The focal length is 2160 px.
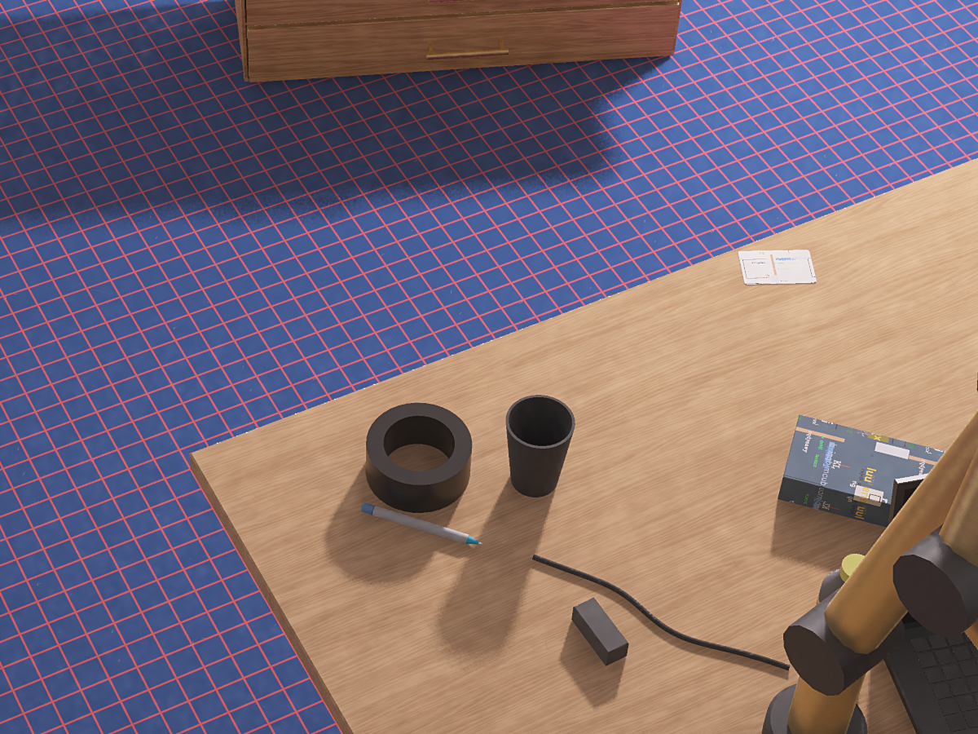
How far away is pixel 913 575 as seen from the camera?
169.3cm

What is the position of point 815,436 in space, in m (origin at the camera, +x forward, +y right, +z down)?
(2.336, 0.353, 0.075)

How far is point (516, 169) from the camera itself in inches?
148.15

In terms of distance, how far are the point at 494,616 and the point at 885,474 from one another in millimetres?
452

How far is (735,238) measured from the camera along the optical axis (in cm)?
367.8

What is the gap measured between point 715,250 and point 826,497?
139.7cm

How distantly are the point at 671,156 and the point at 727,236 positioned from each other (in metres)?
0.211

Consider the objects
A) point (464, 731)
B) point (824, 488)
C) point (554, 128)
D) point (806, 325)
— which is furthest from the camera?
point (554, 128)

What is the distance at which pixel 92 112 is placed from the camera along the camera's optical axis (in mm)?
3802

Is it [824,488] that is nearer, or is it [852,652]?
[852,652]

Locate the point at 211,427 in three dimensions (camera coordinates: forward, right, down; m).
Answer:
(3.345, -0.430, 0.094)

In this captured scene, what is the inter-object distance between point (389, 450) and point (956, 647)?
62.9 centimetres

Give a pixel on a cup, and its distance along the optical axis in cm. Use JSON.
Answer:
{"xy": [538, 443], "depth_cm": 232.2}

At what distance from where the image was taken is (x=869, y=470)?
2.309 meters

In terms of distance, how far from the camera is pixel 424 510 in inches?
90.01

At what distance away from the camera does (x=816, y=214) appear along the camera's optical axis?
3727mm

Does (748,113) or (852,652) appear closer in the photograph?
(852,652)

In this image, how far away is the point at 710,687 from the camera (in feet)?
7.097
